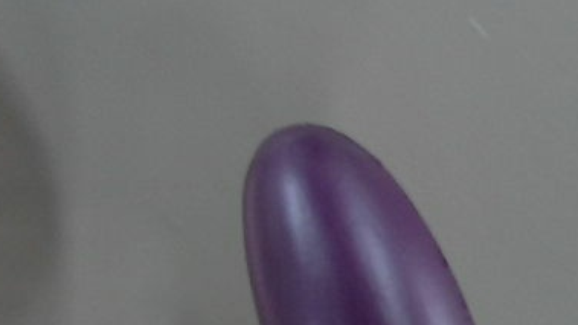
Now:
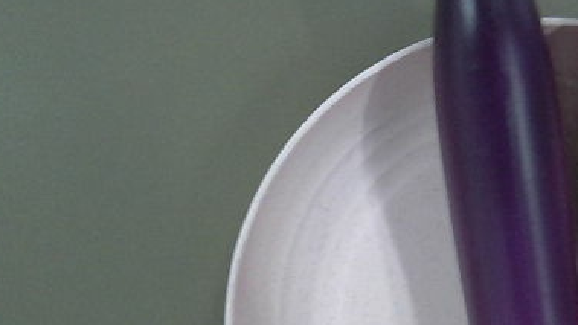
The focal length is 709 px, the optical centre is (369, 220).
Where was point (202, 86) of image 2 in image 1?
out of view
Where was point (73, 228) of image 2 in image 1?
out of view
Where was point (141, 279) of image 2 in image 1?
out of view
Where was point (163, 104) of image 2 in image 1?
out of view
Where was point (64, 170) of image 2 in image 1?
out of view
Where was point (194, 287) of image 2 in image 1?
out of view
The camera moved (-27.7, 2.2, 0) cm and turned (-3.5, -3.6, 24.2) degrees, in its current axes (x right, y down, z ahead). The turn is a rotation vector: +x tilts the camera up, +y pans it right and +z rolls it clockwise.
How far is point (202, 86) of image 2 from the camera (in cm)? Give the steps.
Same point in image 1: out of view, so can't triangulate
Depth ≈ 27.2 cm
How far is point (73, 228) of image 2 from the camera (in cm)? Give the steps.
Same point in image 1: out of view, so can't triangulate
Depth ≈ 27.3 cm
